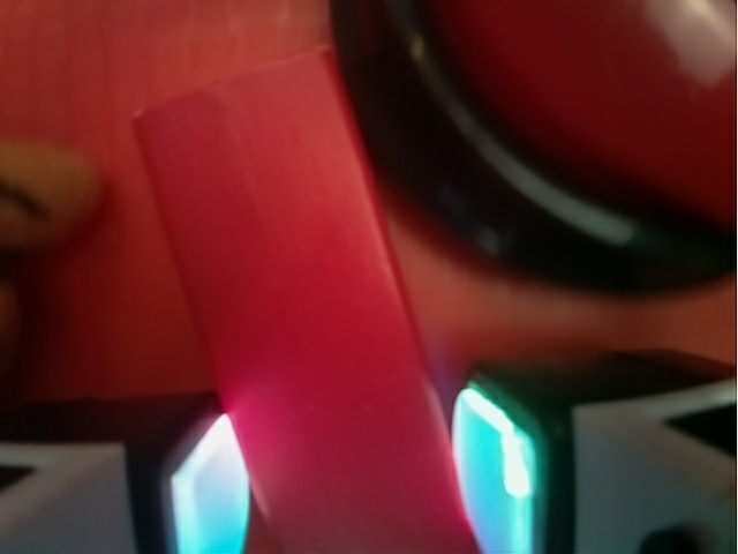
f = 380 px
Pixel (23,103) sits 72 mm from the camera.
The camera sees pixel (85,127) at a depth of 72 mm.
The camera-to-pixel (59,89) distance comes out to 71 mm.
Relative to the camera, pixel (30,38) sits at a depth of 70 mm.
